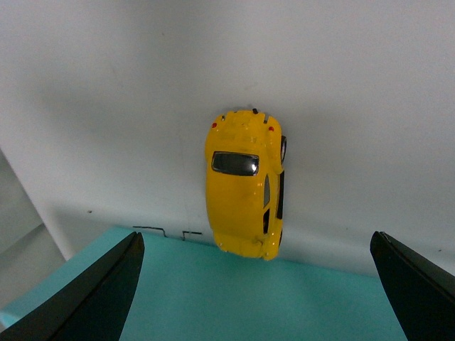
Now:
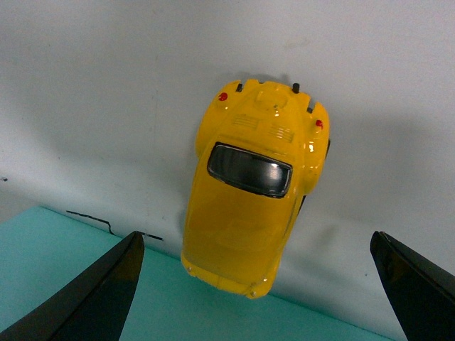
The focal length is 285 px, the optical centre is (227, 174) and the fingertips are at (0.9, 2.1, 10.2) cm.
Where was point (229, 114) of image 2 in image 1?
[219, 134]
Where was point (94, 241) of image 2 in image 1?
[152, 244]
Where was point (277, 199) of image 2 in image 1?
[254, 176]
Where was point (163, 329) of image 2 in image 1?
[208, 291]
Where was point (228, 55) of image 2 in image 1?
[214, 100]
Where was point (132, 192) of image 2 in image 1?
[175, 202]
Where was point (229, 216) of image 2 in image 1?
[230, 195]
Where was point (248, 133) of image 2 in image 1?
[230, 142]
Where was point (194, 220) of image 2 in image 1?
[210, 203]
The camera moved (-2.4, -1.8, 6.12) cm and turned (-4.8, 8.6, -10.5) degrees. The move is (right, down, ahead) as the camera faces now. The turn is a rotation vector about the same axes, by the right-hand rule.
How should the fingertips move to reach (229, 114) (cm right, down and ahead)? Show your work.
Match in image 1: (219, 134)
Lens distortion: small
Corrected for the turn = (219, 134) rotated by (4.8, -8.6, 10.5) degrees = (185, 104)
Shift in x = 185 - 229 = -44 px
Pixels from centre = 185 - 227 = -42 px
Depth = (focal length * move right - pixels from centre * move ahead) / shift = (285 * (-2.4) - (-42) * 6.12) / (-44) = (-684 - (-257.04)) / (-44) = -426.96 / (-44) = 9.7 cm
Right of the camera = (x - centre x) * depth / focal length = (229 - 227) * 9.7 / 285 = 0.1 cm
Down from the camera = (y - centre y) * depth / focal length = (114 - 174) * 9.7 / 285 = -2.0 cm
From the fingertips = (right, down, depth) - fingertips = (0.1, -2.0, 9.7) - (0.9, 2.1, 10.2) = (-0.8, -4.1, -0.5) cm
Is that point where the fingertips would close? no
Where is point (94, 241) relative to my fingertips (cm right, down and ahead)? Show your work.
Match in image 1: (152, 244)
Lens distortion: small
Corrected for the turn = (152, 244) rotated by (4.8, -8.6, 10.5) degrees = (96, 203)
Shift in y = 203 - 241 = -38 px
Pixels from centre = 203 - 174 = 29 px
Depth = (focal length * move down - pixels from centre * move ahead) / shift = (285 * (-1.8) - 29 * 6.12) / (-38) = (-513 - 177.48) / (-38) = -690.48 / (-38) = 18.2 cm
Right of the camera = (x - centre x) * depth / focal length = (94 - 227) * 18.2 / 285 = -8.5 cm
Down from the camera = (y - centre y) * depth / focal length = (241 - 174) * 18.2 / 285 = 4.3 cm
From the fingertips = (right, down, depth) - fingertips = (-8.5, 4.3, 18.2) - (0.9, 2.1, 10.2) = (-9.4, 2.2, 8.0) cm
Is that point where the fingertips would close? no
